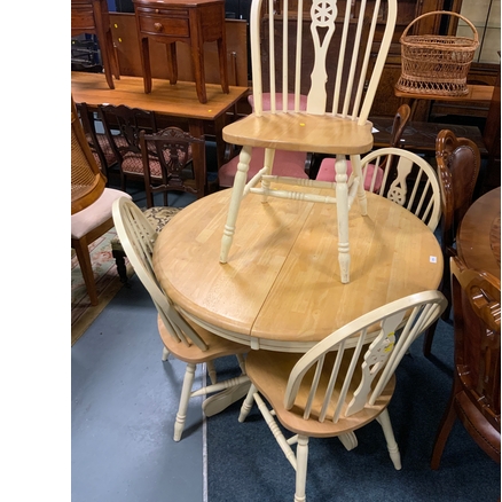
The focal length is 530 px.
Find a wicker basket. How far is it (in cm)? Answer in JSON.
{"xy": [437, 61], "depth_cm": 238.5}
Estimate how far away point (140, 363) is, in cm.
198.3
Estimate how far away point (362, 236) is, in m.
1.70
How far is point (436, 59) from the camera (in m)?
2.39
